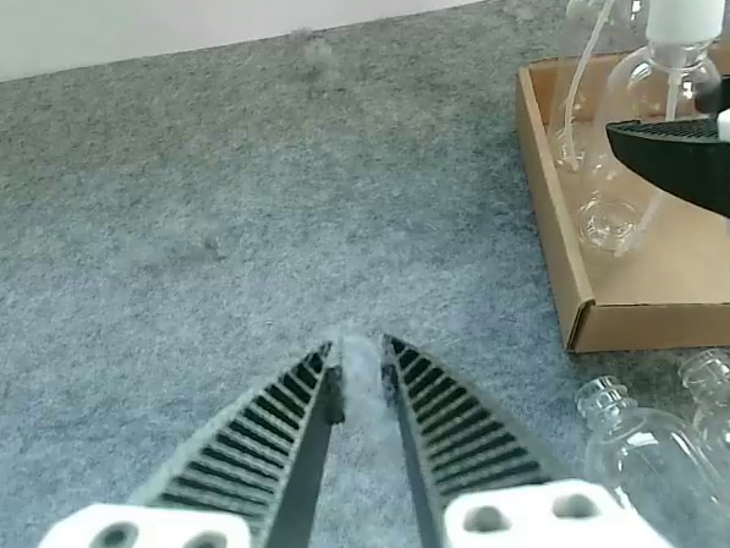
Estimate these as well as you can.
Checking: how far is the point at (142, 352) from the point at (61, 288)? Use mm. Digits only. 68
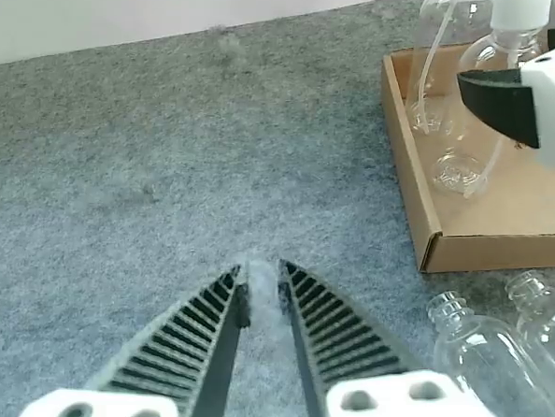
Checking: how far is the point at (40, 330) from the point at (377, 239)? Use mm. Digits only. 205
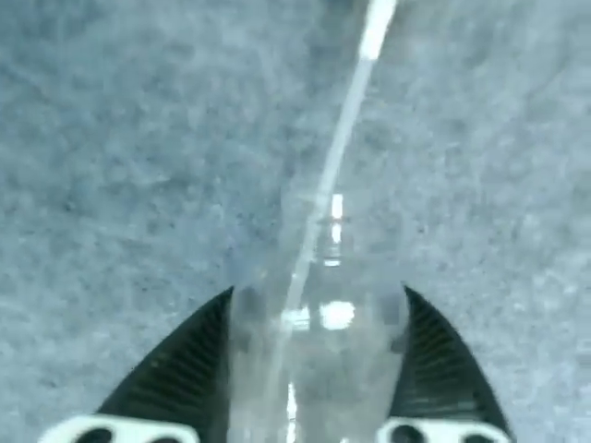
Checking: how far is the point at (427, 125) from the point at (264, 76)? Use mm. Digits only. 42
